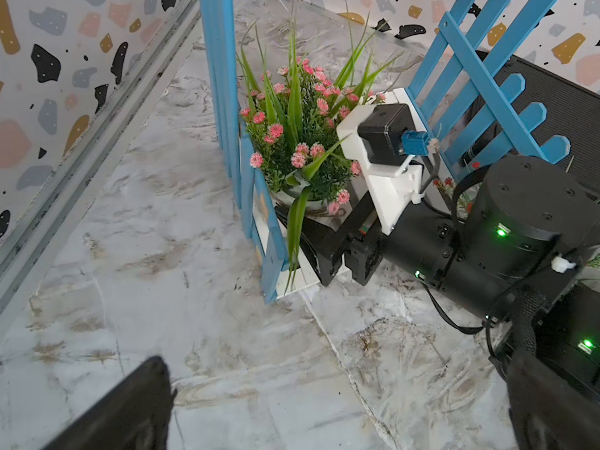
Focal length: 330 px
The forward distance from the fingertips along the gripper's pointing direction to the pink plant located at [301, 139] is eighteen centimetres.
